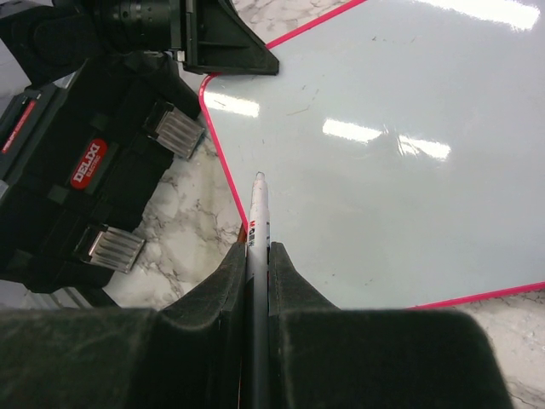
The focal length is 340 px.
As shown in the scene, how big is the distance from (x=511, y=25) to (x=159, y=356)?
0.35m

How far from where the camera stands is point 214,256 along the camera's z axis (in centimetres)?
50.2

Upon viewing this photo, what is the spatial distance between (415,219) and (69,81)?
18.69 inches

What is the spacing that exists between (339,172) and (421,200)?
0.266 feet

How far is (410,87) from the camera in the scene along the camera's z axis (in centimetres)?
29.7

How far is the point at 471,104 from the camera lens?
0.934 feet

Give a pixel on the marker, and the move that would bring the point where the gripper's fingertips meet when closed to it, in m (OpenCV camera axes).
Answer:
(258, 213), offset (-0.001, -0.016, 0.004)

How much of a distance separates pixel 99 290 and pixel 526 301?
62.5 centimetres

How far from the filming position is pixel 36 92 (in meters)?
0.50

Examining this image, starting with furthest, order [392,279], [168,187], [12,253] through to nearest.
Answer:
[168,187] → [12,253] → [392,279]

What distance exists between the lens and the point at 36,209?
453 millimetres

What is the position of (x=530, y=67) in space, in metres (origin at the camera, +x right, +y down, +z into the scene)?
(0.208, -0.113, 0.269)

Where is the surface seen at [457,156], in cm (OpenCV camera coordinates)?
(16.3, -4.4, 29.6)

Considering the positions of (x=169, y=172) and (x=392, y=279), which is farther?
(x=169, y=172)

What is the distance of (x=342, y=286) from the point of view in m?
0.35

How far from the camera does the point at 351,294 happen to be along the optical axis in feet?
1.14

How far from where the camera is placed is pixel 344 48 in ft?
1.01

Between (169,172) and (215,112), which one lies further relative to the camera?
(169,172)
